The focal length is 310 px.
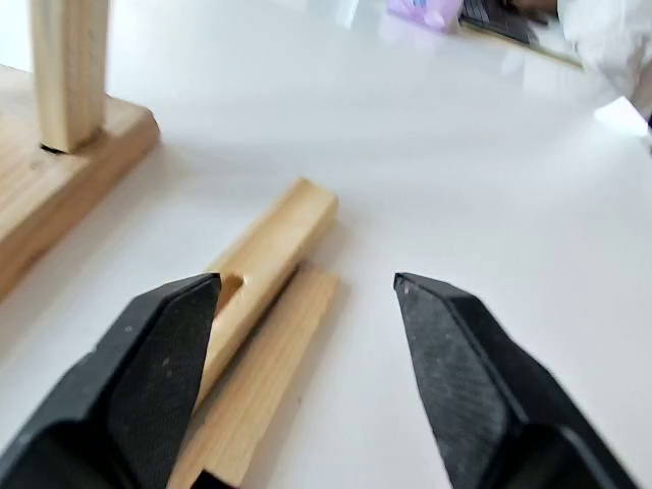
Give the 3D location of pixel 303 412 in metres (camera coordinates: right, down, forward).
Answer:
(-0.006, 0.064, 0.133)

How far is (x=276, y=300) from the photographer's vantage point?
0.161 metres

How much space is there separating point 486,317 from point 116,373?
2.85 inches

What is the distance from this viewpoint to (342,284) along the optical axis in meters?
0.178

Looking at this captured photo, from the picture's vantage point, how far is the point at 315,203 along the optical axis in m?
0.194

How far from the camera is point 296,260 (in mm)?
173

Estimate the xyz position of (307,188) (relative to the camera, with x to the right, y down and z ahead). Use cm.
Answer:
(-0.7, -4.8, 20.0)

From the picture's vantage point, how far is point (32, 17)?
0.412ft

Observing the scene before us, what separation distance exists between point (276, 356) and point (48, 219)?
133 millimetres

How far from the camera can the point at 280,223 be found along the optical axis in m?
0.180

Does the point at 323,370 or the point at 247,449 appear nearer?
the point at 247,449

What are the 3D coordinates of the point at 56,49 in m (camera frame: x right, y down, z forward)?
(-0.116, -0.095, 0.134)

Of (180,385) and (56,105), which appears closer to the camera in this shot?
(180,385)

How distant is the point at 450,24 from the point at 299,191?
0.552 metres

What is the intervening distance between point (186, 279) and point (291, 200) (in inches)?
4.47

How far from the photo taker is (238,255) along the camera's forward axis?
0.162 meters

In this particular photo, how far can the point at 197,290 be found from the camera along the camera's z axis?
0.275 ft

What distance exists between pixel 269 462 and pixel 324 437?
23 millimetres

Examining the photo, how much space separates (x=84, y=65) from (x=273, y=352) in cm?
16.3

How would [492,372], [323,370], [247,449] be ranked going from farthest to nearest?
[323,370] > [247,449] > [492,372]

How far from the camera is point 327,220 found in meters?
0.198

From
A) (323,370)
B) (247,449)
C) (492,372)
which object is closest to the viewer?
(492,372)

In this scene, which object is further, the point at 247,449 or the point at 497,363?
the point at 247,449
